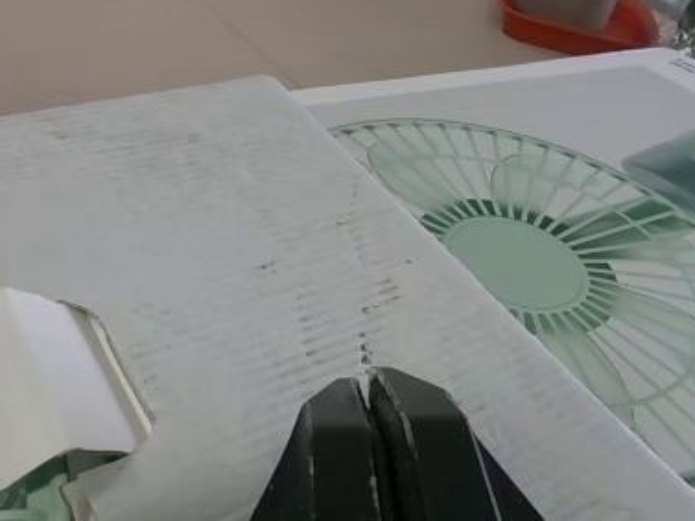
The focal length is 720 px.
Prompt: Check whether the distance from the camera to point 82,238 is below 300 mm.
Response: yes

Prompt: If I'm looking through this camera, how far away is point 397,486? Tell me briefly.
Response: From the viewpoint of this photo, point 397,486 is 71 mm away.

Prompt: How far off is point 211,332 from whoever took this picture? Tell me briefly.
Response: Point 211,332 appears at a camera distance of 117 mm.

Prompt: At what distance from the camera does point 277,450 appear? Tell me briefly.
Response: The distance between the lens and point 277,450 is 101 mm.

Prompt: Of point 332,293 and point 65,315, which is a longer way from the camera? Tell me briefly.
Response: Of the two, point 332,293 and point 65,315, the farther is point 332,293.

